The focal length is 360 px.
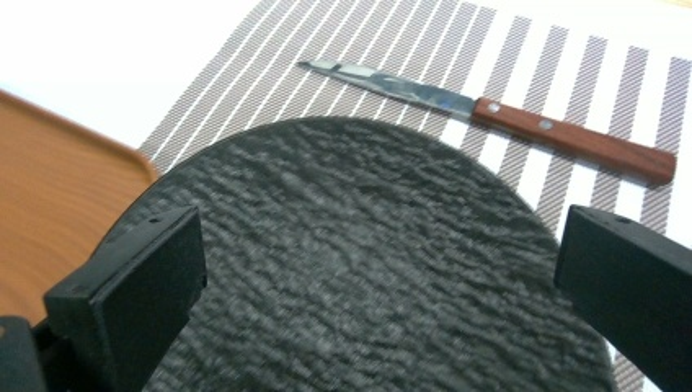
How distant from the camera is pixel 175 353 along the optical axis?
139 millimetres

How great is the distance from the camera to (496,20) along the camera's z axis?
0.226 m

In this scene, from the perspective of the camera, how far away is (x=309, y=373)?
13.6cm

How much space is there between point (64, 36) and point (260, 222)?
20.7cm

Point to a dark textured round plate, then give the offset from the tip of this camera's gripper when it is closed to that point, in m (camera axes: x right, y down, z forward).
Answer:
[368,263], offset (0.001, 0.023, 0.040)

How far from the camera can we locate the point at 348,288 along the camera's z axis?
0.488 feet

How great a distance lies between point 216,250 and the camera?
15.6 cm

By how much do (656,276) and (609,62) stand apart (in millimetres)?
196

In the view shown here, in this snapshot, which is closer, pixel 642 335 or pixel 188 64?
pixel 642 335

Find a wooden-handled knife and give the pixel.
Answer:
(492, 110)

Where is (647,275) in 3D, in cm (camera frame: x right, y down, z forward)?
(5.7, 1.5, 6.6)

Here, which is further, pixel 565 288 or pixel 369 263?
pixel 369 263

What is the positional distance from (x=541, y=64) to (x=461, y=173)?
10.7cm

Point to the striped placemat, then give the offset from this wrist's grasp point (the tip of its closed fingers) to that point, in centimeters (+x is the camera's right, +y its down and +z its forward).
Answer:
(247, 74), offset (-6.9, -8.1, 10.5)

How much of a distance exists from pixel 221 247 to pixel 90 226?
78 mm

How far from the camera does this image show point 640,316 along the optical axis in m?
0.068

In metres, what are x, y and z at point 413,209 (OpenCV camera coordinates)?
(0.031, 0.006, 0.159)

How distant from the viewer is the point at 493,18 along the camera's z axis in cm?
22.7

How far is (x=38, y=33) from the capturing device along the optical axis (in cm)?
24.0

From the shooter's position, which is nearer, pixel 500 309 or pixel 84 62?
pixel 500 309
